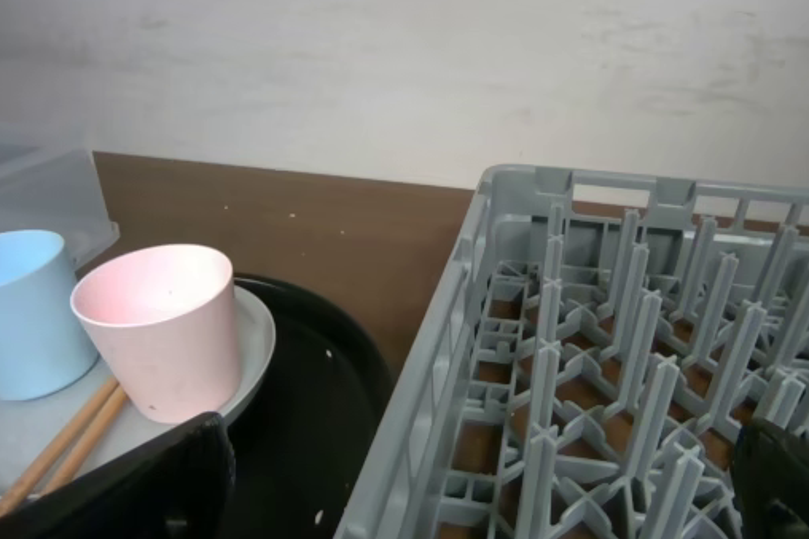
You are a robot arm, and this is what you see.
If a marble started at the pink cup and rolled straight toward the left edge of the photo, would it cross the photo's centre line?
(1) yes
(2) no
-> (2) no
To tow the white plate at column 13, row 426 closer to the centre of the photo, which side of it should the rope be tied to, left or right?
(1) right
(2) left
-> (1) right
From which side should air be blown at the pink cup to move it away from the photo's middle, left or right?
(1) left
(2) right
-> (2) right
